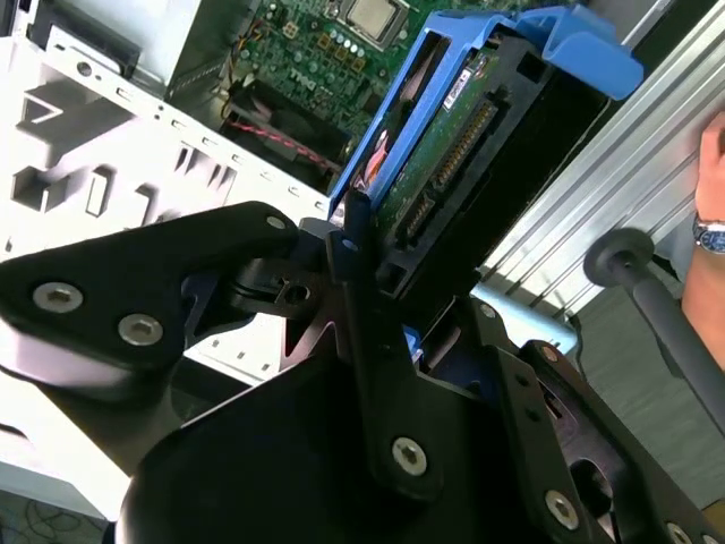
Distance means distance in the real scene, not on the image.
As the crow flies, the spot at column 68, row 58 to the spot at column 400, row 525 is 33.1 cm.
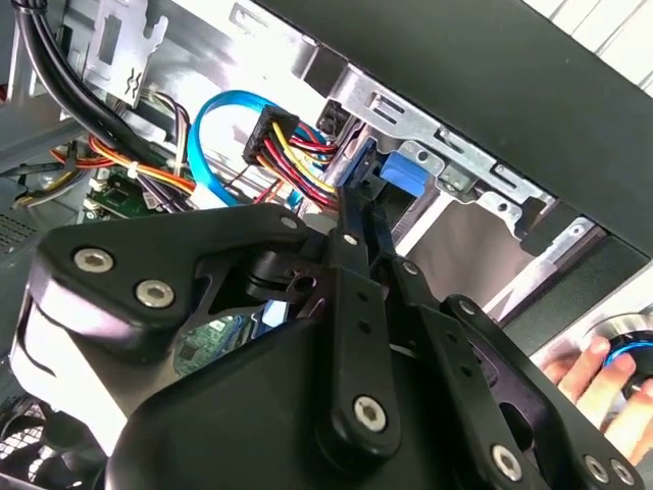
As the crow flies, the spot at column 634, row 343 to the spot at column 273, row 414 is 38.5 cm.
